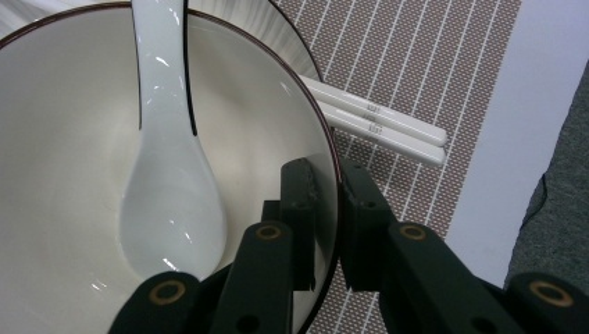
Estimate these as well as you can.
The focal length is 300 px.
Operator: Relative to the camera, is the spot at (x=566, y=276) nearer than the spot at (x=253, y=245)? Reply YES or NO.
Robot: NO
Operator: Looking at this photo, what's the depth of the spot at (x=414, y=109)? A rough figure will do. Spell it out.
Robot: sixteen centimetres
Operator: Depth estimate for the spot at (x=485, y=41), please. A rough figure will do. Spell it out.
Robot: seventeen centimetres
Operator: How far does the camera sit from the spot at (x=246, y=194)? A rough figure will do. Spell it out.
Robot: thirteen centimetres
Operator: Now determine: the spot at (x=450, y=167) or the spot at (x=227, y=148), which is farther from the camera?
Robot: the spot at (x=450, y=167)
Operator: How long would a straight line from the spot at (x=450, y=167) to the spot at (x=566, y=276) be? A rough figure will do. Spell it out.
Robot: ninety-seven centimetres
